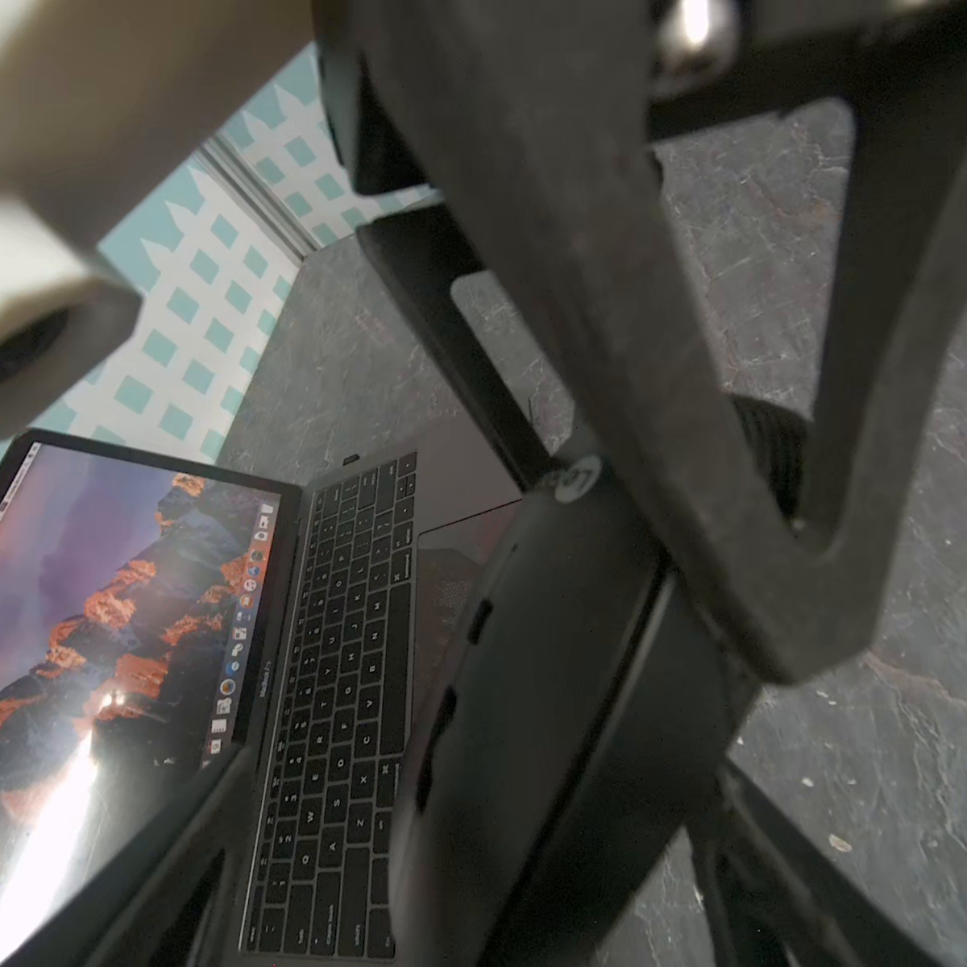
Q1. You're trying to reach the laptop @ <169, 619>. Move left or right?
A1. Left, as far as I can tell.

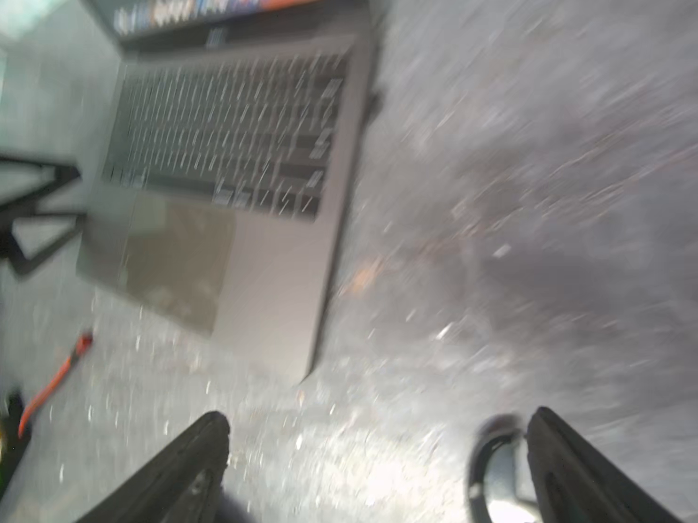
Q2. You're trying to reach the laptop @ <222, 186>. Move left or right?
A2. Left, as far as I can tell.

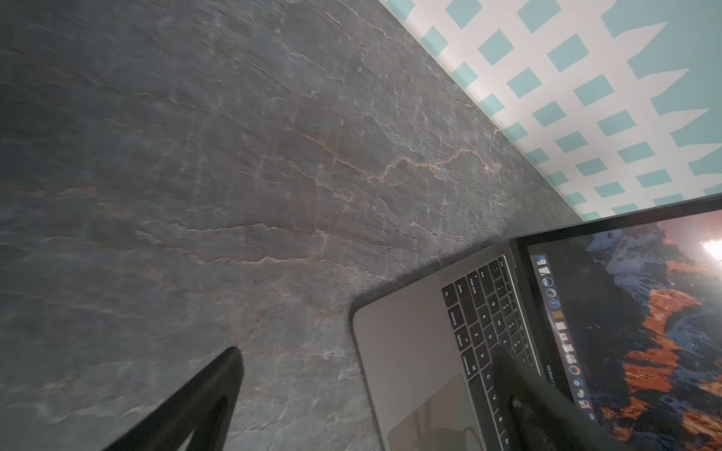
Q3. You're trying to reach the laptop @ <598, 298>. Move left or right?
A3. Right, as far as I can tell.

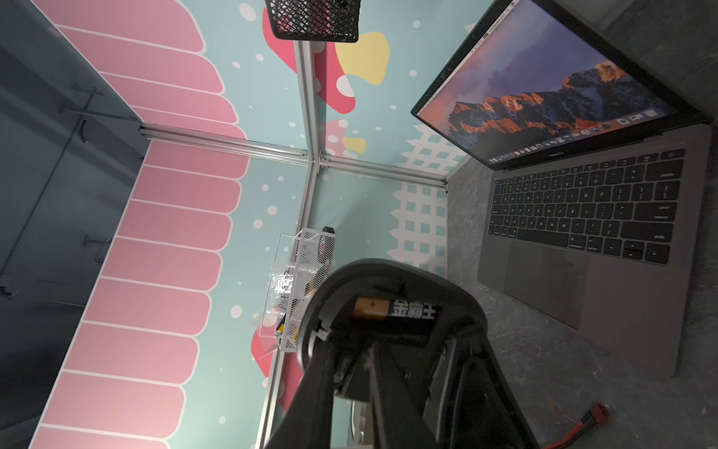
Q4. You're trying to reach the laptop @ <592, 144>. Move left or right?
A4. Right, as far as I can tell.

